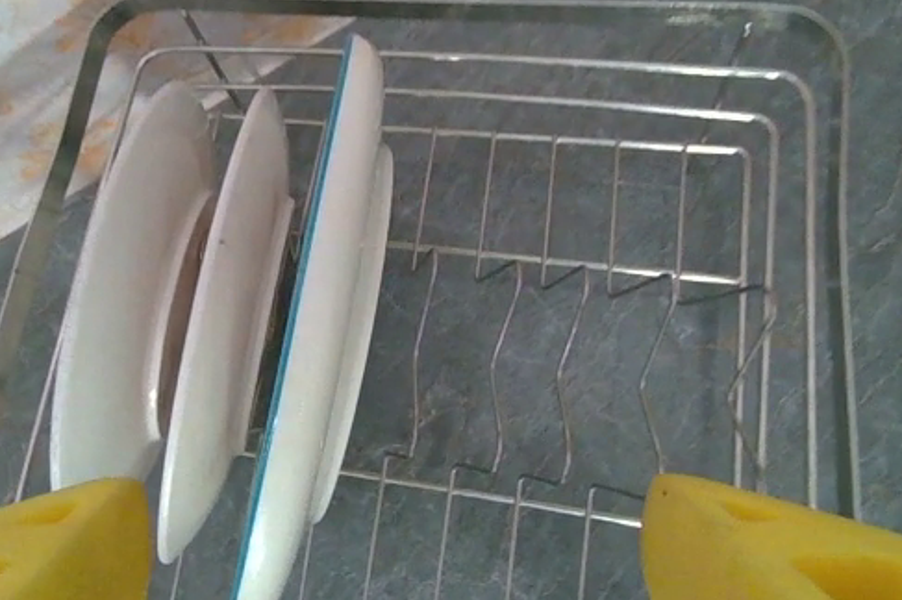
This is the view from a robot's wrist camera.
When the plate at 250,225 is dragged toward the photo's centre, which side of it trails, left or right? left
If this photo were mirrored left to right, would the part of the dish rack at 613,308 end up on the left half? yes
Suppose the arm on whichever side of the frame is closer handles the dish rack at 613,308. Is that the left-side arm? no
